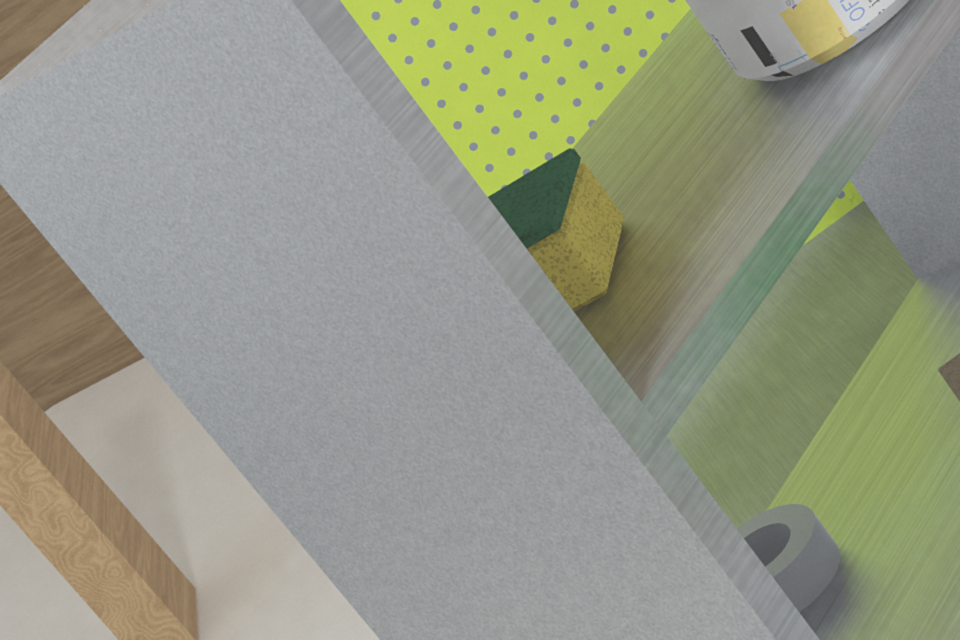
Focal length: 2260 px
In the depth comparison of point x=777, y=604 and point x=114, y=421, the closer one is point x=777, y=604.
Out of point x=861, y=397 and point x=414, y=477, closest to the camera is point x=414, y=477.
Going straight from point x=114, y=421 to point x=414, y=477 covers 394.9 centimeters.
